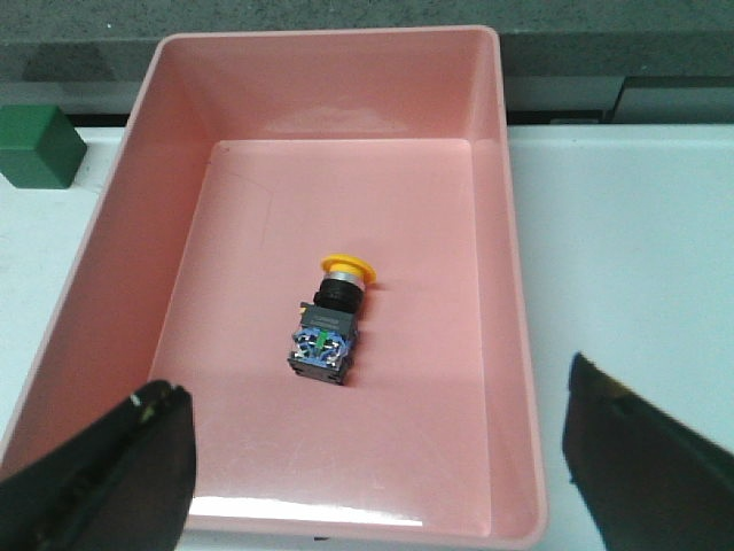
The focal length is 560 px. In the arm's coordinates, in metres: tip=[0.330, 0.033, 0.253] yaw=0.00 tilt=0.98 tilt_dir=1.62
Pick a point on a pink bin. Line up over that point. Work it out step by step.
Pink bin: pixel (279, 149)
Going straight down, the gripper lands at: (407, 538)
Offset right in the image ≈ -0.093 m
Offset up in the image ≈ 0.309 m
Image right, in the arm's axes = (cos(yaw), sin(yaw)) = (cos(0.00), sin(0.00)) = (1.000, 0.000)
Image up, in the arm's axes = (-sin(yaw), cos(yaw)) = (0.000, 1.000)
Move = offset right · image right + offset up · image up = -0.093 · (1.000, 0.000) + 0.309 · (0.000, 1.000) = (-0.093, 0.309) m
Goal = tip + move = (0.330, 0.033) + (-0.093, 0.309) = (0.237, 0.342) m
Length of the move = √((-0.093)² + 0.309²) = 0.323 m
Lined up to begin with (within 0.02 m)? 0.323 ≥ 0.02, so no
